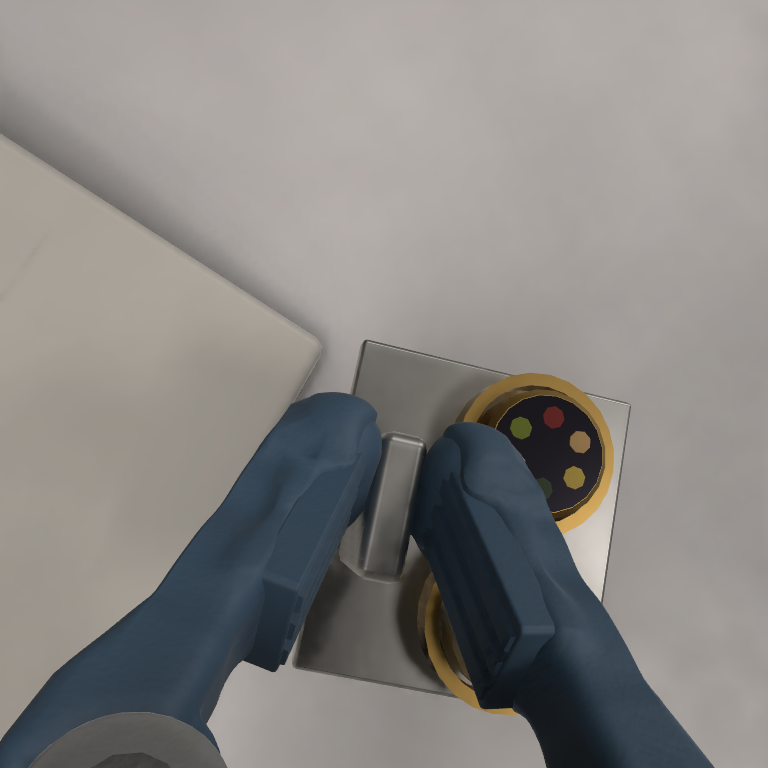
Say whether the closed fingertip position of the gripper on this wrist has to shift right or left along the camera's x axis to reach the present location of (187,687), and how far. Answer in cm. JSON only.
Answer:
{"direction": "left", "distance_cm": 2.1}

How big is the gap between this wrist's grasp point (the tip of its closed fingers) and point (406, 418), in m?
0.024

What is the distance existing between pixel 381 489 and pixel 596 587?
60mm

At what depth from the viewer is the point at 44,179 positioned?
19.1cm

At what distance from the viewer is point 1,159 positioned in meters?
0.188

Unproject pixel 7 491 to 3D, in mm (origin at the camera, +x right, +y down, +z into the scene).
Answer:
(-98, 28, 186)

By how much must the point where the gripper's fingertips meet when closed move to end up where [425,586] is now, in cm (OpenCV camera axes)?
(0.6, 2.6, 1.7)

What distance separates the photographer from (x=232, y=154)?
23.8 centimetres

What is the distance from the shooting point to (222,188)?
235mm

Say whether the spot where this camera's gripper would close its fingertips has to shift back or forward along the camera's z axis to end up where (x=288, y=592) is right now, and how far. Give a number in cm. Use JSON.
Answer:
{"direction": "back", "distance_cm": 3.9}

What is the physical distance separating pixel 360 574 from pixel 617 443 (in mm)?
69

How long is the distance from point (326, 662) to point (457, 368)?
63 mm

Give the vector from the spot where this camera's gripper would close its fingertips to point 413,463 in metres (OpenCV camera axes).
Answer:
(0.003, 0.000, -0.007)

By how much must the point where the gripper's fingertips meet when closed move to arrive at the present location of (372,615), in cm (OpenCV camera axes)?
(-0.4, 3.2, 1.6)

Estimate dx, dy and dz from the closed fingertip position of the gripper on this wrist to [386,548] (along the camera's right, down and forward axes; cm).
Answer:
(-0.1, 1.3, -1.0)

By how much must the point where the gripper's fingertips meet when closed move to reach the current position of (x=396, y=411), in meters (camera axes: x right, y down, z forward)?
(0.001, -0.008, 0.023)

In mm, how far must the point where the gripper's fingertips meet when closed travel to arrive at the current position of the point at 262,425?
97

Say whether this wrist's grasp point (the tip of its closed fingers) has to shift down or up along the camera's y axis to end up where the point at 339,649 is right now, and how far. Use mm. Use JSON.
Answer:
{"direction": "down", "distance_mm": 38}

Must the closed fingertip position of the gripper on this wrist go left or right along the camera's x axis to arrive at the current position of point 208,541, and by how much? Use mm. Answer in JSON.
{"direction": "left", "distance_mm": 23}

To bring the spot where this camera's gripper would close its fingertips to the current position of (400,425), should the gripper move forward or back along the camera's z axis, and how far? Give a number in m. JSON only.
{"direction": "forward", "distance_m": 0.023}
